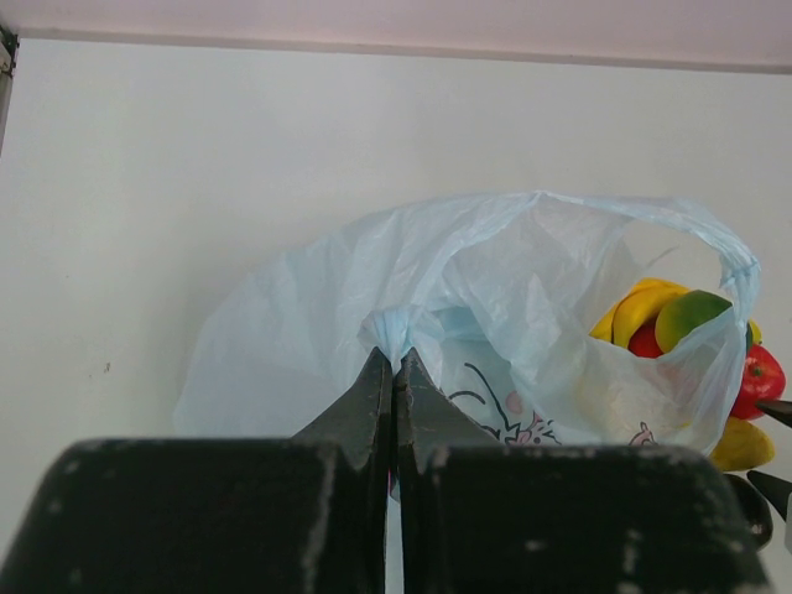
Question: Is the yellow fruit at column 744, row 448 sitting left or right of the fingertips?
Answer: right

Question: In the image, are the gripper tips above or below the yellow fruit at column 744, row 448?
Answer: above

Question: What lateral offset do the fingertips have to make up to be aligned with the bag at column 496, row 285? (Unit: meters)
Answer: right: 0.084 m

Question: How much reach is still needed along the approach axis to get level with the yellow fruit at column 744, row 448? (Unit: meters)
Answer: 0.076 m

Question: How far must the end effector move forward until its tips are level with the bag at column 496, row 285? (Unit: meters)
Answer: 0.187 m

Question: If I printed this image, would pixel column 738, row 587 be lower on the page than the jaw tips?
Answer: yes

